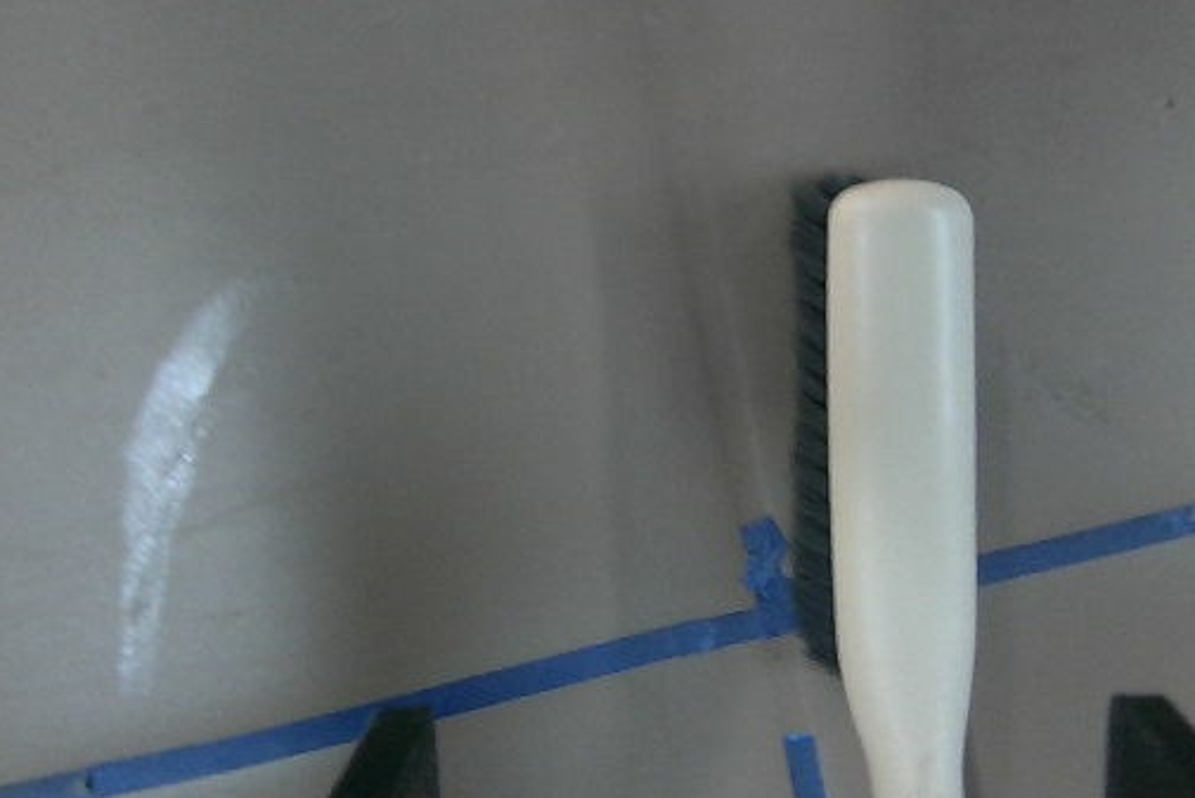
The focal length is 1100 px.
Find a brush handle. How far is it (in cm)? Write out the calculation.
Position in the image: (900, 380)
Endpoints: (833, 540), (973, 539)
Apparent span = √((973 − 833)² + (540 − 539)²) = 140 px
Real span ≈ 3.9 cm
Depth = focal length × real span ÷ apparent span = 1100 × 3.9 ÷ 140 = 30.6 cm
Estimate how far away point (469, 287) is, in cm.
31.5
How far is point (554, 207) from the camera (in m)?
0.32
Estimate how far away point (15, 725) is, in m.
0.31
